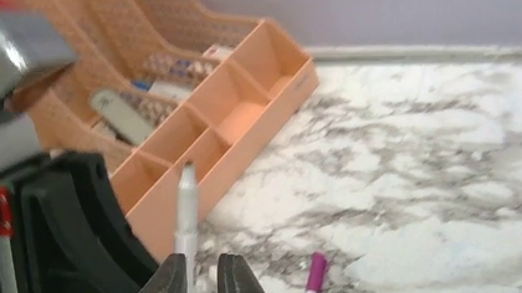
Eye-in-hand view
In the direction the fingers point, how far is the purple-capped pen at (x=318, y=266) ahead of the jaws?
Approximately 16.3 centimeters.
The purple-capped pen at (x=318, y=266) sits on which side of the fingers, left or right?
That's right.
